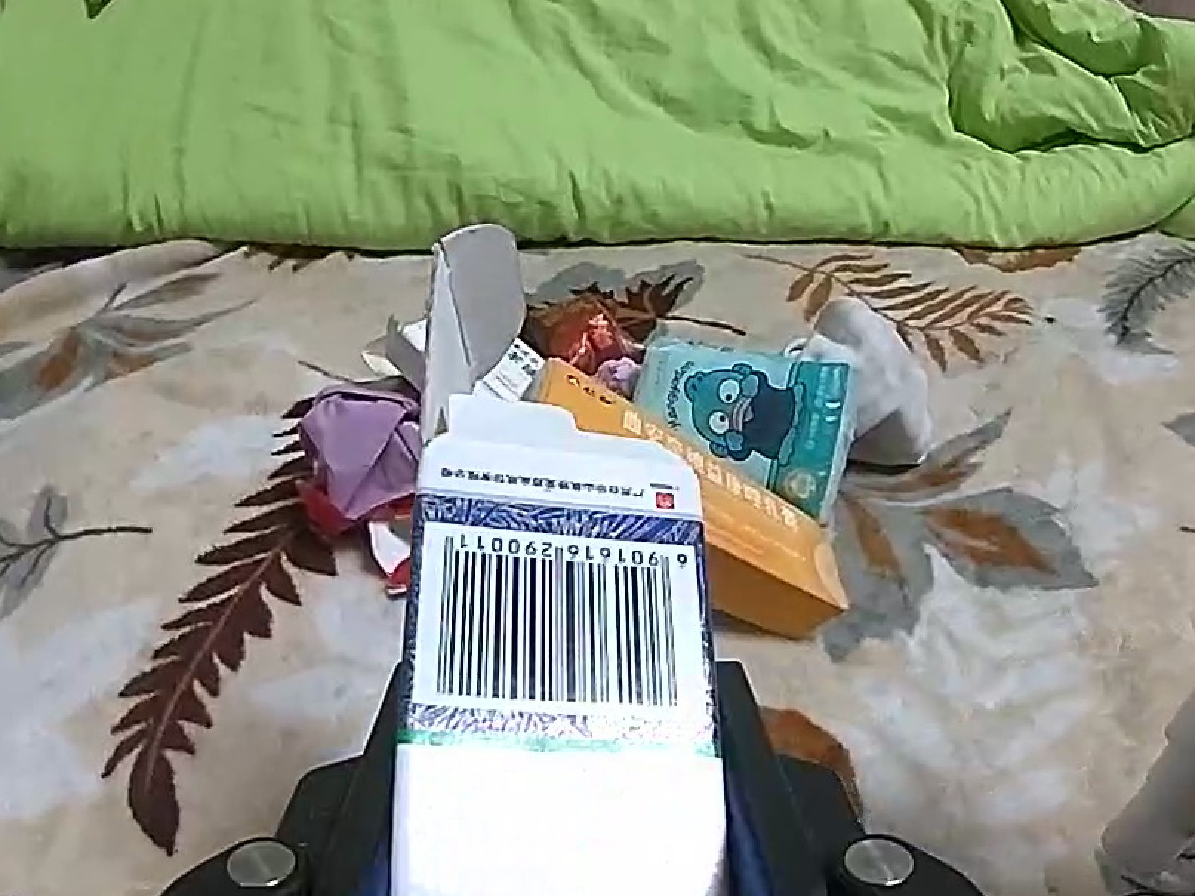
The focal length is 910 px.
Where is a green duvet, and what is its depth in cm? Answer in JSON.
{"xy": [516, 14], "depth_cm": 56.5}
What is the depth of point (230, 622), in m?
0.261
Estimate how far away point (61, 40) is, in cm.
49.2
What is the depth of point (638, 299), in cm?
47.0
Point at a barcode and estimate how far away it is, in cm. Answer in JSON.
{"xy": [560, 628], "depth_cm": 9.6}
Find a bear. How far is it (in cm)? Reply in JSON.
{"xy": [748, 415], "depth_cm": 29.9}
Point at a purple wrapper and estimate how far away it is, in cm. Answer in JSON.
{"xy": [363, 439], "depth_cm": 27.7}
